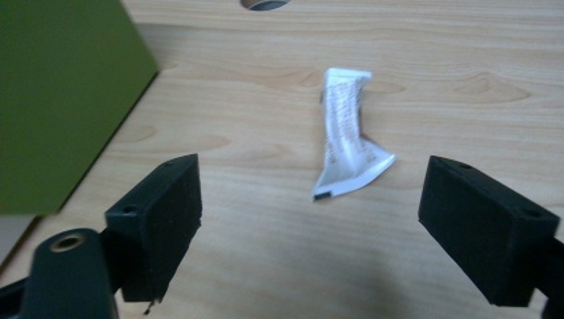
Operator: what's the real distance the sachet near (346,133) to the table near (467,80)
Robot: 92mm.
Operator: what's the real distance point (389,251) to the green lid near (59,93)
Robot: 176mm.
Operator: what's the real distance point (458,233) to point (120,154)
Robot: 176mm.
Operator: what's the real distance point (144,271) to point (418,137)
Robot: 144mm.
